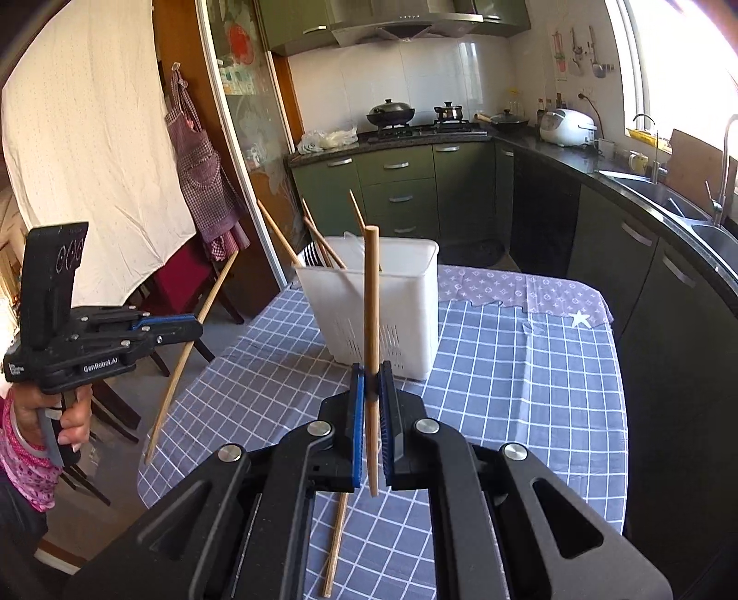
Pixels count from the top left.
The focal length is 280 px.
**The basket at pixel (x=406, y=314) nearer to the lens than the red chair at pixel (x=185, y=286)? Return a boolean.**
true

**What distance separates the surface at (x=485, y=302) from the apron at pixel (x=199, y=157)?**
approximately 124.8 centimetres

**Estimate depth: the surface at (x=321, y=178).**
approximately 163.1 centimetres

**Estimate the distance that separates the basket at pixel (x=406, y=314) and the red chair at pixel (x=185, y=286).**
approximately 133.9 centimetres

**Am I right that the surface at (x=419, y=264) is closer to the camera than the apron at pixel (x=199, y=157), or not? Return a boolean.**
true

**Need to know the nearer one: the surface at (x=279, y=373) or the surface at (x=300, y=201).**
the surface at (x=279, y=373)

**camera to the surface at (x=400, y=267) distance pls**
approximately 29.0 centimetres

